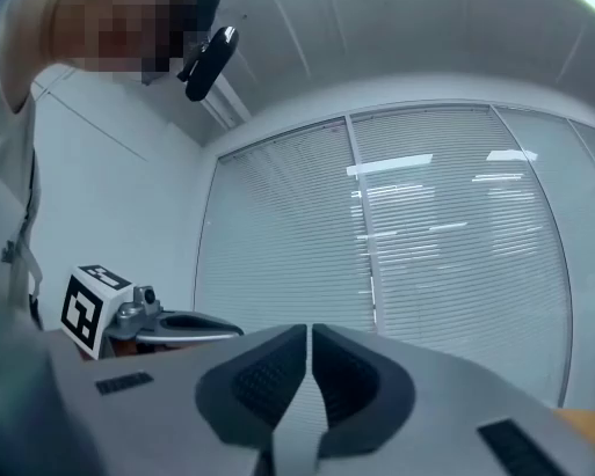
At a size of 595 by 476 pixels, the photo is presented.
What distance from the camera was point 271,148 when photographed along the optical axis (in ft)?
3.76

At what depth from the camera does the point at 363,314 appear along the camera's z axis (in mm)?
681

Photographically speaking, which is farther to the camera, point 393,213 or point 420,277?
point 393,213

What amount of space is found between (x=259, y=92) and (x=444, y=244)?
6.695 ft

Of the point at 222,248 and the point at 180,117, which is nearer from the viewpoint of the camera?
the point at 222,248

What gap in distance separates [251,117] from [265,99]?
0.27 metres

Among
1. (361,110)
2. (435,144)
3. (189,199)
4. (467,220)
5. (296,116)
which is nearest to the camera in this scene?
(467,220)

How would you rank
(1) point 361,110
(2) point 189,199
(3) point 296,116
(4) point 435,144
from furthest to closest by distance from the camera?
1. (2) point 189,199
2. (3) point 296,116
3. (1) point 361,110
4. (4) point 435,144

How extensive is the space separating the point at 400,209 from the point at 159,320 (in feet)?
2.90

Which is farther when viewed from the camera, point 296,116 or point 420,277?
point 296,116

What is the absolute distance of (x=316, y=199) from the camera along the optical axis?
0.91 metres

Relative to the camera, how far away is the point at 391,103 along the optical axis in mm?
864

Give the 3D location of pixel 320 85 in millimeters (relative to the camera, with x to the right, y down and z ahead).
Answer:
(181, -1277, 1178)

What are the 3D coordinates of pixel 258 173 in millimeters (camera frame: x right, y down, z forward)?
(-265, -434, 1120)

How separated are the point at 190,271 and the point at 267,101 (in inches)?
61.47

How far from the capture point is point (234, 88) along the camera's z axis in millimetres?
1588

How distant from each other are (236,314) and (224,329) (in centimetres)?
83.6

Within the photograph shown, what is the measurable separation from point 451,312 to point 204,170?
1.85 m

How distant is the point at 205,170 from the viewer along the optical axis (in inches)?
52.97

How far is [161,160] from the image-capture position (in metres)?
1.11

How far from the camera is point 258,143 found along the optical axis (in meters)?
1.20

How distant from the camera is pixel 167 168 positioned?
116.0cm

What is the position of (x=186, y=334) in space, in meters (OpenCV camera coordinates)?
(-0.106, 0.090, 0.138)
